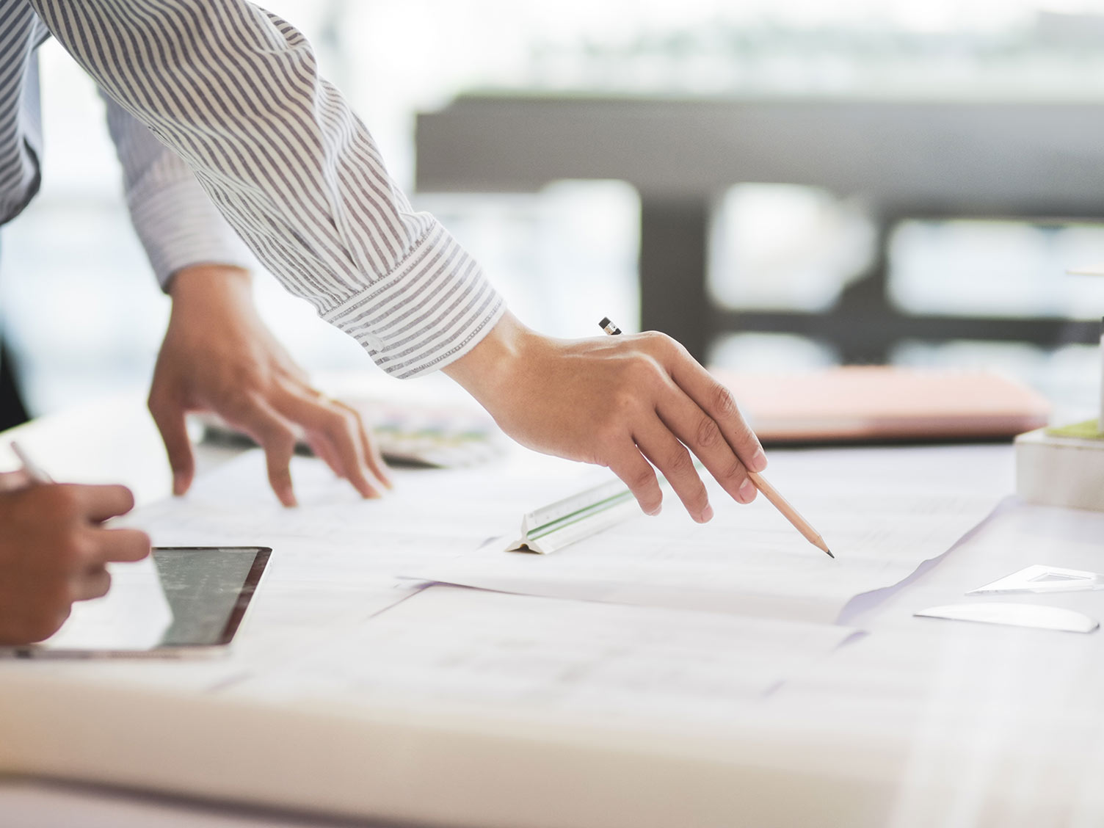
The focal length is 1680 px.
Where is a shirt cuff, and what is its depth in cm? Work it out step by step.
Location: (423, 308)
Edges: (358, 342), (484, 276)
Size in pixels = sqrt((484 - 358)^2 + (342 - 276)^2) = 142 px
Actual size: about 8.1 cm
Distance from the camera = focal length * actual size / size in pixels = 1680 * 8.1 / 142 = 95.8 cm
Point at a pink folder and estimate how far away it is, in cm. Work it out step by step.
Location: (885, 404)
Edges: (738, 401), (1047, 407)
Size in pixels = sqrt((1047 - 738)^2 + (407 - 401)^2) = 309 px
Actual size: about 23.8 cm
Distance from the camera = focal length * actual size / size in pixels = 1680 * 23.8 / 309 = 129.4 cm
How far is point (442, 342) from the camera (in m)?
0.960
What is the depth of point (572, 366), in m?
0.944
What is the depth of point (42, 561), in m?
0.776
